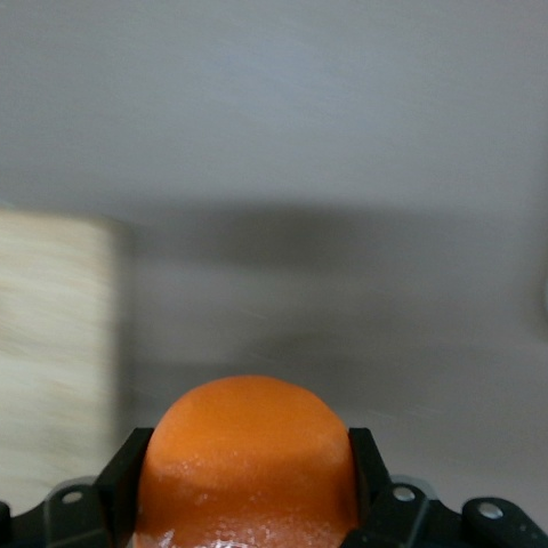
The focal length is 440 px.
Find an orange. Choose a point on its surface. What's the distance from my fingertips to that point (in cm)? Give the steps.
Where the fingertips would meet: at (250, 446), depth ≈ 16.4 cm
Orange: at (248, 465), depth ≈ 12.1 cm
Ahead = object depth - fingertip depth = 12.1 - 16.4 = -4.3 cm
Right of the fingertips ≈ 0.2 cm
Down from the fingertips ≈ -1.1 cm
Straight-line distance = sqrt(ahead^2 + right^2 + down^2) = sqrt((-4.3)^2 + 0.2^2 + (-1.1)^2) = 4.4 cm
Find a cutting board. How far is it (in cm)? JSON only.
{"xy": [15, 311], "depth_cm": 22.0}
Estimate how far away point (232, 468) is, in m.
0.121
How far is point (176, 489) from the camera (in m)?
0.120
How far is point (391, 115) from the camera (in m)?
0.206
